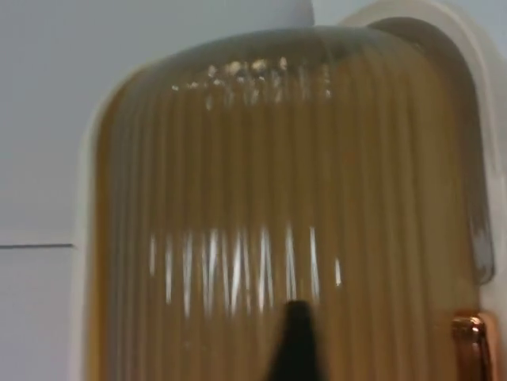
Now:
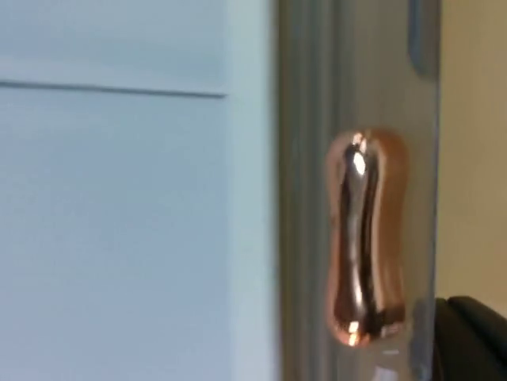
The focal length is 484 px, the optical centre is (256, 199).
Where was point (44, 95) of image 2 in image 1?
out of view
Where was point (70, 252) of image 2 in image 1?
out of view
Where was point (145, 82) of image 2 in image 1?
[36, 234]
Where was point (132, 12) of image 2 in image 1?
[26, 183]
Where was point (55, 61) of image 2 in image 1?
out of view
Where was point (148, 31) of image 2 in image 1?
[39, 196]
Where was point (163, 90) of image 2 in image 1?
[52, 239]
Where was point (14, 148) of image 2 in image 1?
out of view
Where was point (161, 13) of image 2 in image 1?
[50, 182]
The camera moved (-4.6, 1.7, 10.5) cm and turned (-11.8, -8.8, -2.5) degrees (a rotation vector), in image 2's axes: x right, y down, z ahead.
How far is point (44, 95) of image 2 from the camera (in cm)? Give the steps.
Same point in image 1: out of view, so can't triangulate
Depth ≈ 33.4 cm
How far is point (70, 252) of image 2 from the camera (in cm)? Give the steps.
Same point in image 1: out of view, so can't triangulate
Depth ≈ 37.7 cm
